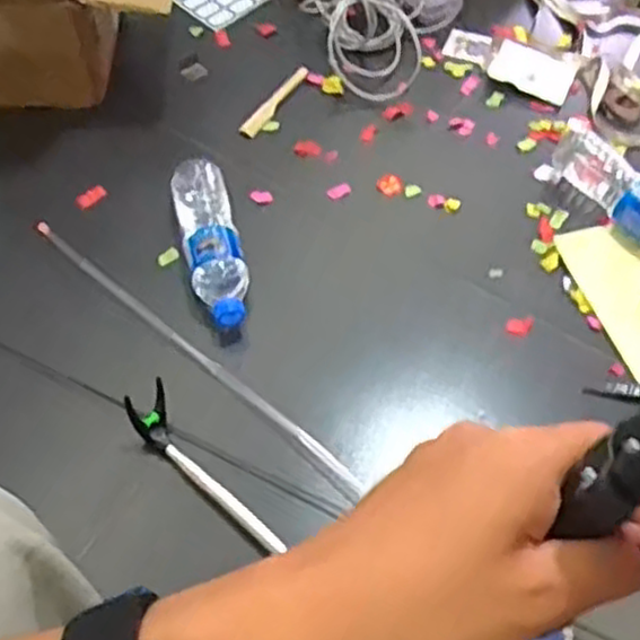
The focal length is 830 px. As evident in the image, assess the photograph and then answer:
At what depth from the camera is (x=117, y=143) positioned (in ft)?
3.401

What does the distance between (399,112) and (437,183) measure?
0.125 meters

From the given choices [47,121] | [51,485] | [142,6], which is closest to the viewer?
[51,485]

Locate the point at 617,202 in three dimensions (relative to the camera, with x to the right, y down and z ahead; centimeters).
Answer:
(34.2, -13.5, 94.1)

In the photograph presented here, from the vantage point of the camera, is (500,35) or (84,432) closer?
(84,432)

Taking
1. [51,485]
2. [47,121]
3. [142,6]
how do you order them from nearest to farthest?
[51,485]
[142,6]
[47,121]

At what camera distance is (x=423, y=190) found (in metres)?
1.000

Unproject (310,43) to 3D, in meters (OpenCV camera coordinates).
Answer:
(-0.012, -0.381, 1.133)

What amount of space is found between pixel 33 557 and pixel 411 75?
0.892m

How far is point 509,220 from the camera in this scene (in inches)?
38.30

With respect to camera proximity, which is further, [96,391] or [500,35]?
[500,35]

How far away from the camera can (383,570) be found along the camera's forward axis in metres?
0.237

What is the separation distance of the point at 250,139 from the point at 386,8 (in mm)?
267

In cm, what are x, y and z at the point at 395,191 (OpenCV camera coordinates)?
(9.2, -15.6, 99.8)

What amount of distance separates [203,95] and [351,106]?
7.80 inches

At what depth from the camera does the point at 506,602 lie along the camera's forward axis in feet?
0.784

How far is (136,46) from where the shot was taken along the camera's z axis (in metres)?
1.134

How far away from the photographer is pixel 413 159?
103.1 cm

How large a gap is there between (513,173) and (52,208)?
0.560m

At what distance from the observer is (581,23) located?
1.156 metres

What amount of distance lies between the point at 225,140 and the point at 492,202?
0.340 meters

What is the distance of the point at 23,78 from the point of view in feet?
3.355
